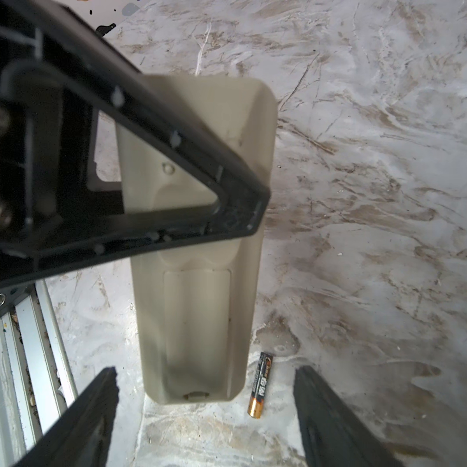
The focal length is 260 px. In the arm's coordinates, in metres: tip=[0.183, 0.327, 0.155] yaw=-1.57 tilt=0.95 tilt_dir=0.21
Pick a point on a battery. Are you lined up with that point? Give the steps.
Battery: pixel (260, 384)
Where the gripper would land, going straight down: (214, 378)
Error right in the image ≈ 0.008 m
Error up in the image ≈ -0.008 m
Image right, in the arm's axes = (cos(yaw), sin(yaw)) = (cos(-1.57), sin(-1.57)) = (0.001, -1.000)
Image up, in the arm's axes = (-sin(yaw), cos(yaw)) = (1.000, 0.001)
Move = error right * image right + error up * image up = 0.008 * (0.001, -1.000) + (-0.008) * (1.000, 0.001) = (-0.008, -0.008) m
Goal = tip + move = (0.183, 0.327) + (-0.008, -0.008) = (0.175, 0.319) m
Distance to move = sqrt((-0.008)^2 + (-0.008)^2) = 0.011 m
Lined up (within 0.02 m)? 0.011 < 0.02, so yes
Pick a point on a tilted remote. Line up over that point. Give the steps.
Tilted remote: pixel (194, 323)
Where the gripper would land, going straight down: (214, 378)
Error right in the image ≈ -0.002 m
Error up in the image ≈ 0.018 m
Image right, in the arm's axes = (cos(yaw), sin(yaw)) = (cos(-1.57), sin(-1.57)) = (0.001, -1.000)
Image up, in the arm's axes = (-sin(yaw), cos(yaw)) = (1.000, 0.001)
Move = error right * image right + error up * image up = -0.002 * (0.001, -1.000) + 0.018 * (1.000, 0.001) = (0.018, 0.002) m
Goal = tip + move = (0.183, 0.327) + (0.018, 0.002) = (0.201, 0.329) m
Distance to move = sqrt(0.018^2 + 0.002^2) = 0.018 m
Already lined up (within 0.02 m)? 0.018 < 0.02, so yes
